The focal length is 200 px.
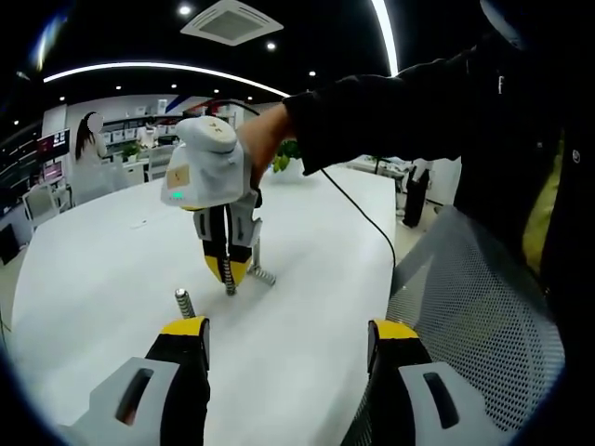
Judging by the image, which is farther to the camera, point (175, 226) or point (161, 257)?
point (175, 226)

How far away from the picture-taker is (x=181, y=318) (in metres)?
0.20

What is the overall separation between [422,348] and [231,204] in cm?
20.5

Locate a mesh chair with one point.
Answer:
(483, 308)

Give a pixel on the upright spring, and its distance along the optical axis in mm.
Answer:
[184,301], 177 mm

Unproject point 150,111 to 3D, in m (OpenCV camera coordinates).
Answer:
(-3.621, -3.022, 3.290)

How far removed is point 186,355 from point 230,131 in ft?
0.48

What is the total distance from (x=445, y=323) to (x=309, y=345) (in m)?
0.16

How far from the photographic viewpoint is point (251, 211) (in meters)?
0.20

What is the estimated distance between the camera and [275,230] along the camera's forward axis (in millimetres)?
456

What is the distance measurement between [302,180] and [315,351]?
92.5 cm

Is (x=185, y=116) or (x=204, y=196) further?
(x=185, y=116)

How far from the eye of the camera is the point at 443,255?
0.24 meters

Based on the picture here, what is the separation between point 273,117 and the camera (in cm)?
19.6

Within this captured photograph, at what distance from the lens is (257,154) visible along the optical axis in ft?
0.63

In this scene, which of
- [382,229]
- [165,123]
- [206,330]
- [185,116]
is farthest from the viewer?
[165,123]

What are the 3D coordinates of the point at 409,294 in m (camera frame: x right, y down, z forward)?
(0.191, 0.103, 0.271)

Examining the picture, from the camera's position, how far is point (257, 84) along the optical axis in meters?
4.07

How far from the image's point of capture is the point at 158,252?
12.72 inches
